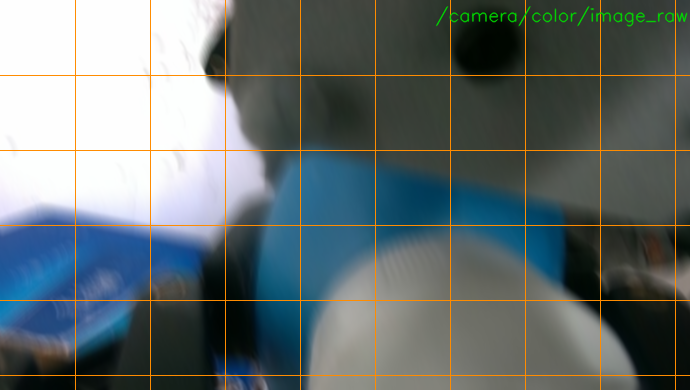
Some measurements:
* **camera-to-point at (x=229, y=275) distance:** 8.7 cm.
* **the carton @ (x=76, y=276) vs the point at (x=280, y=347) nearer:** The point at (x=280, y=347).
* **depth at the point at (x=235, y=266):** 8.6 cm.
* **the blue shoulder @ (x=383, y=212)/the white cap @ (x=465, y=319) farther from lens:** The blue shoulder.
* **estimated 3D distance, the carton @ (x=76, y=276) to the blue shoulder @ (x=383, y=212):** 28.8 cm.
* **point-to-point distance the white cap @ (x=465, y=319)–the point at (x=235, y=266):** 5.6 cm.
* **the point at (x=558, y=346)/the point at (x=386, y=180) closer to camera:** The point at (x=558, y=346).
